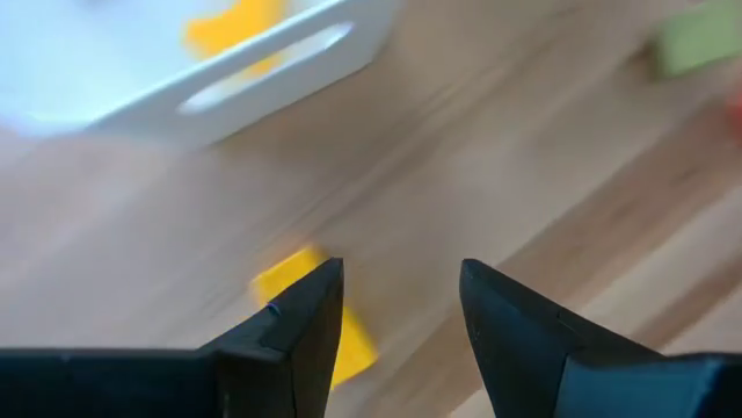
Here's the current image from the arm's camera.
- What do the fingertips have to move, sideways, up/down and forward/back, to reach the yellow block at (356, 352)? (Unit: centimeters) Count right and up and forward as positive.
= (-1.8, -6.2, +4.1)
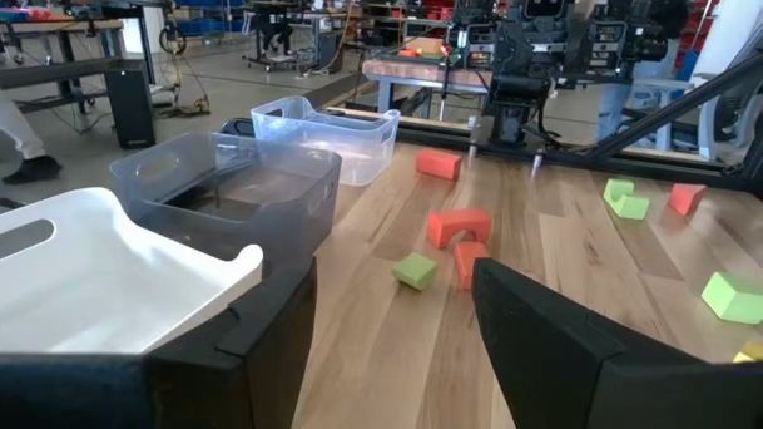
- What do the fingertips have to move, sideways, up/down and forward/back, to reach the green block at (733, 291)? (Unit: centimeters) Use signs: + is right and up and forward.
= (+30.5, -13.0, +20.3)
